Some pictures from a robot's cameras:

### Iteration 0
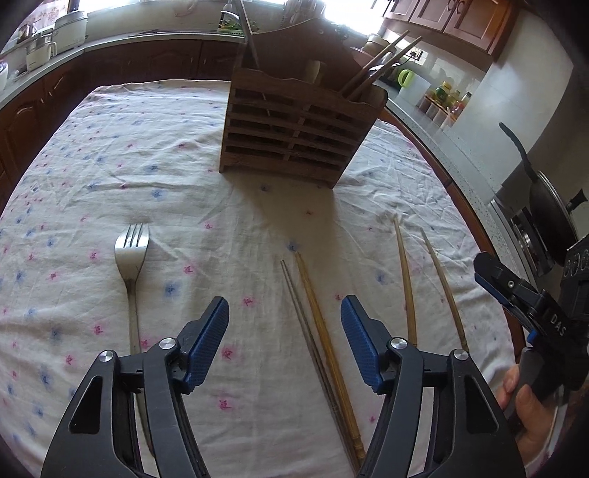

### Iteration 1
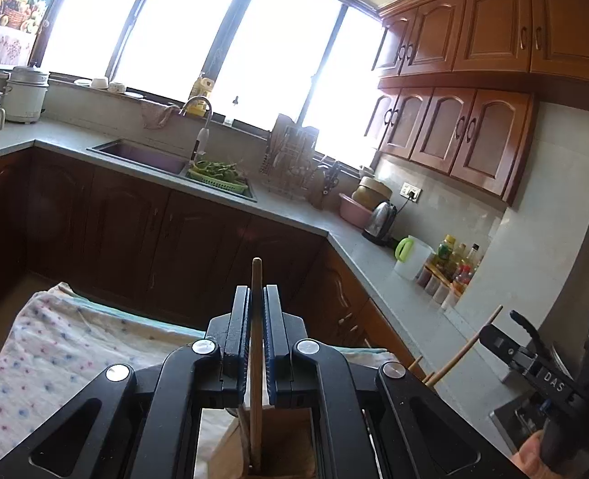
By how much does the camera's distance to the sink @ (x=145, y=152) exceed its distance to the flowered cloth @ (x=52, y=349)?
103.8 cm

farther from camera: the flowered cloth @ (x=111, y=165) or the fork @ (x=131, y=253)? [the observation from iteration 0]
the flowered cloth

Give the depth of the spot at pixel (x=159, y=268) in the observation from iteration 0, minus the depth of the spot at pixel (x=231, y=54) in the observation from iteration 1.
-132.2 cm

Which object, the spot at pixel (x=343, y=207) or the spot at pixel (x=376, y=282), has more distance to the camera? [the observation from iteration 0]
the spot at pixel (x=343, y=207)

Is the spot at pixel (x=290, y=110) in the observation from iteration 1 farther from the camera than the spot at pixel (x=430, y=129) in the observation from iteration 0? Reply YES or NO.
YES

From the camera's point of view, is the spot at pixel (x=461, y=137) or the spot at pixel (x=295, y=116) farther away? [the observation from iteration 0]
the spot at pixel (x=461, y=137)

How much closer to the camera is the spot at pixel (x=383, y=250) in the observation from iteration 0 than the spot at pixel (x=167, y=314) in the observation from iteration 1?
105.2 cm

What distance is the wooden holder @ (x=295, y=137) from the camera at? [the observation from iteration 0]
20.8 cm

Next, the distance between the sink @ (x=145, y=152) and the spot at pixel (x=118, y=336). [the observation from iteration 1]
124.4 cm

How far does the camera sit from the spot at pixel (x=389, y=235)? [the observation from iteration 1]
161.2 cm

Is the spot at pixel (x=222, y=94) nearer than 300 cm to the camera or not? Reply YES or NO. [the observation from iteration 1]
YES

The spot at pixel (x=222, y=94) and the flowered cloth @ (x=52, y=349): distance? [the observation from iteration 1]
167.7 cm

